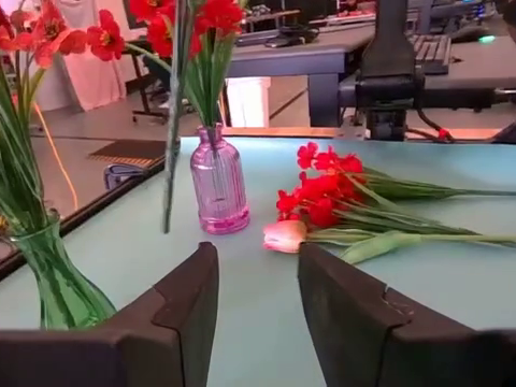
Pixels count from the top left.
Would you say the gripper sits to the left of the pink bud? Reply YES or NO. Answer: YES
Is the purple vase outside the sphere of radius 0.5 m centered on the gripper fingertips? Reply YES or NO. Answer: NO
